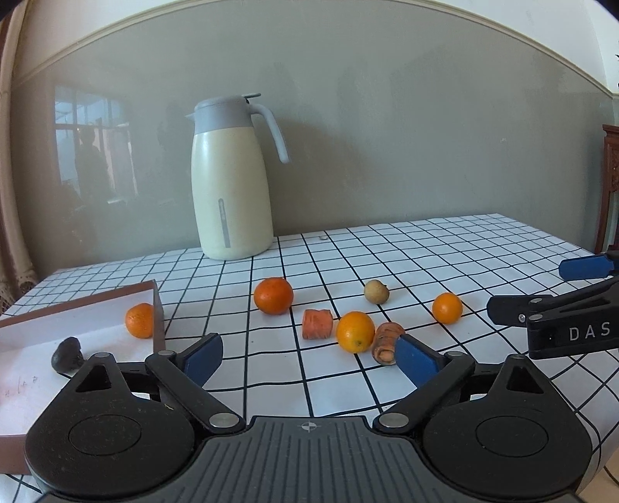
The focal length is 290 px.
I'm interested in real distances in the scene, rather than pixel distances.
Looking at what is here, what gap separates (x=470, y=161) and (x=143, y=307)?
0.74 m

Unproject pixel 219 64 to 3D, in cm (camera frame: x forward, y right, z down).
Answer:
(46.4, -18.5, -41.6)

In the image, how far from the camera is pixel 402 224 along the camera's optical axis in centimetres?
59.7

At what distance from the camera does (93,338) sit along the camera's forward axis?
0.872ft

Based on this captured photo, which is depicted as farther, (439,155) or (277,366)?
(439,155)

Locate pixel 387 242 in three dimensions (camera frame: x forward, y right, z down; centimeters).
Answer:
(50.3, 13.8, -4.4)

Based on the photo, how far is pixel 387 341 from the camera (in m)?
0.21

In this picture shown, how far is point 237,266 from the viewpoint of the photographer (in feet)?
1.51

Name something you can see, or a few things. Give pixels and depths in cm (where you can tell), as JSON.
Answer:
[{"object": "brown box", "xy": [156, 310]}, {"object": "cream thermos jug", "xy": [230, 182], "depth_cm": 43.2}, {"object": "dark fruit", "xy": [67, 354]}, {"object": "beige round fruit", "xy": [376, 291], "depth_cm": 30.6}, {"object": "yellow-orange fruit", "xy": [355, 332], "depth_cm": 23.1}]

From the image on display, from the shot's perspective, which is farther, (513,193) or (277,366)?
(513,193)

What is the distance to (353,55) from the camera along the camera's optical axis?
1.614 feet

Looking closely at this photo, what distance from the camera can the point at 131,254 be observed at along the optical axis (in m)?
0.57

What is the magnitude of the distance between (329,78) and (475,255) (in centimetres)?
44.6

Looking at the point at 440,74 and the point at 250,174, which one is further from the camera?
the point at 440,74

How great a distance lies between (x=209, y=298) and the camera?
1.185 feet

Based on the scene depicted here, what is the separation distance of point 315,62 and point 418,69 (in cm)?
24.1

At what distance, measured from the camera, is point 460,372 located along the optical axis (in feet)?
0.26

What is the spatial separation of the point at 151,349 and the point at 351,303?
22.5 centimetres
